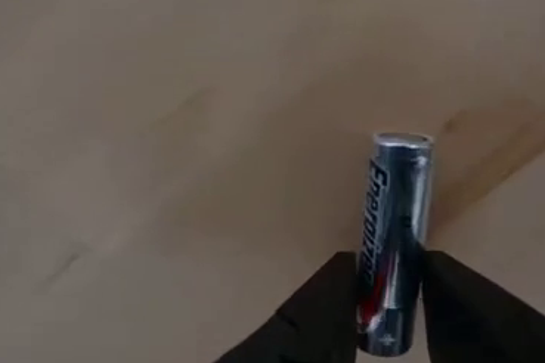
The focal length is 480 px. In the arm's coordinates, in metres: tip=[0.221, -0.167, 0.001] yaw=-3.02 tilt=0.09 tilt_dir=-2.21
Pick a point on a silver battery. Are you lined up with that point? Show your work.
Silver battery: pixel (392, 263)
Spot straight below the gripper: (385, 273)
Error right in the picture ≈ -0.001 m
Error up in the picture ≈ 0.009 m
Picture right, in the arm's axes = (cos(yaw), sin(yaw)) = (cos(-3.02), sin(-3.02)) = (-0.993, -0.121)
Picture up, in the arm's axes = (-sin(yaw), cos(yaw)) = (0.121, -0.993)
Move = error right × picture right + error up × picture up = -0.001 × (-0.993, -0.121) + 0.009 × (0.121, -0.993) = (0.002, -0.009) m
New position = tip + move = (0.221, -0.167) + (0.002, -0.009) = (0.223, -0.176) m
Distance to move = √(0.002² + (-0.009)²) = 0.009 m
Lined up (within 0.02 m)? 0.009 < 0.02, so yes
